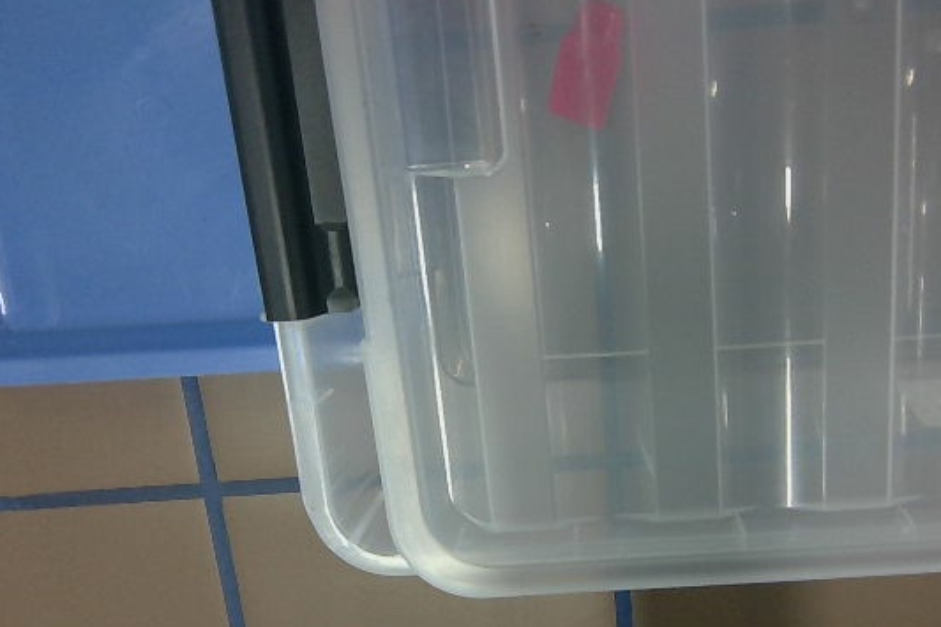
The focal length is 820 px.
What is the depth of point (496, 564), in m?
0.297
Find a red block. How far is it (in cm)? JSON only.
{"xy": [588, 66], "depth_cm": 27.3}
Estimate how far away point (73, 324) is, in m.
0.455
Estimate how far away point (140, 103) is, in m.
0.425
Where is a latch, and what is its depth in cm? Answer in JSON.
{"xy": [278, 133], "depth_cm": 26.1}
